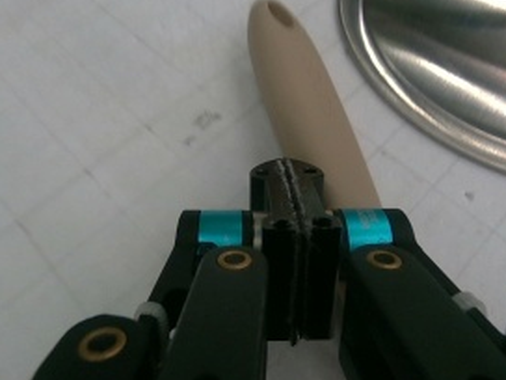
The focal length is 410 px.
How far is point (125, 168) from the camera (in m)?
0.126
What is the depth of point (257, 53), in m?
0.118
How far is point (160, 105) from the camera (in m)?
0.138
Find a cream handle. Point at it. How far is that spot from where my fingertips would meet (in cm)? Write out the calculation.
Where the fingertips would meet: at (273, 203), depth ~ 11.2 cm
Cream handle: at (309, 120), depth ~ 10.0 cm
Forward = object depth - fingertip depth = 10.0 - 11.2 = -1.2 cm
Right of the fingertips ~ 0.8 cm
Down from the fingertips ~ -2.1 cm
Distance = sqrt(forward**2 + right**2 + down**2) = sqrt((-1.2)**2 + 0.8**2 + (-2.1)**2) = 2.5 cm
